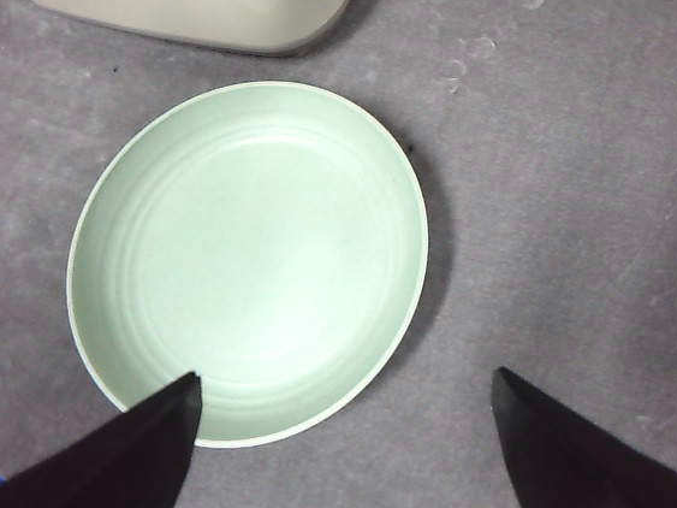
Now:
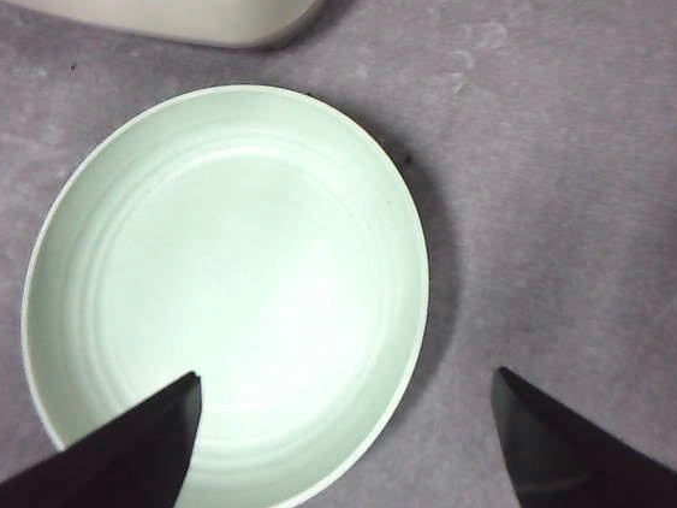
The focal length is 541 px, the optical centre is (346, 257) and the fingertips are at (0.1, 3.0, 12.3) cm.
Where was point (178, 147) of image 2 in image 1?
[210, 135]
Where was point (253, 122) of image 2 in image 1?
[277, 113]
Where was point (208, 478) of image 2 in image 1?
[229, 413]
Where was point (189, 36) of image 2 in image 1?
[222, 41]
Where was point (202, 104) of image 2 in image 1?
[232, 97]
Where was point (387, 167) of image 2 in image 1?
[395, 150]
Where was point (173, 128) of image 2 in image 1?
[206, 118]
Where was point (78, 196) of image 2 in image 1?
[118, 178]
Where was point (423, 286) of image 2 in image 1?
[423, 249]
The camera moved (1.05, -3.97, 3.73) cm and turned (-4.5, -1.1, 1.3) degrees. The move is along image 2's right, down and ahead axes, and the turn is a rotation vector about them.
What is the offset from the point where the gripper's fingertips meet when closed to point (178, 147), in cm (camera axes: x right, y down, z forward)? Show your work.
Same point in image 1: (210, 135)
Lens distortion: small
Without the rotation = (210, 135) rotated by (4.5, 1.1, -1.3) degrees = (215, 93)
Shift in y = 93 - 147 = -54 px
Pixels from centre = 93 - 257 = -164 px
Depth = (focal length * move down - pixels from centre * move ahead) / shift = (541 * (-3.97) - (-164) * 3.73) / (-54) = (-2147.77 - (-611.72)) / (-54) = -1536.05 / (-54) = 28.4 cm
Right of the camera = (x - centre x) * depth / focal length = (178 - 346) * 28.4 / 541 = -8.8 cm
Down from the camera = (y - centre y) * depth / focal length = (147 - 257) * 28.4 / 541 = -5.8 cm
Offset = (right, down, depth) - fingertips = (-8.8, -5.8, 28.4) - (0.1, 3.0, 12.3) = (-8.9, -8.8, 16.1) cm
Between the fingers? no
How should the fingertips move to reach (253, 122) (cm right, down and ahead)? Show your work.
Same point in image 1: (277, 113)
Lens distortion: small
Without the rotation = (277, 113) rotated by (4.5, 1.1, -1.3) degrees = (282, 68)
Shift in y = 68 - 122 = -54 px
Pixels from centre = 68 - 257 = -189 px
Depth = (focal length * move down - pixels from centre * move ahead) / shift = (541 * (-3.97) - (-189) * 3.73) / (-54) = (-2147.77 - (-704.97)) / (-54) = -1442.8 / (-54) = 26.7 cm
Right of the camera = (x - centre x) * depth / focal length = (253 - 346) * 26.7 / 541 = -4.6 cm
Down from the camera = (y - centre y) * depth / focal length = (122 - 257) * 26.7 / 541 = -6.7 cm
Offset = (right, down, depth) - fingertips = (-4.6, -6.7, 26.7) - (0.1, 3.0, 12.3) = (-4.7, -9.7, 14.4) cm
Between the fingers? no
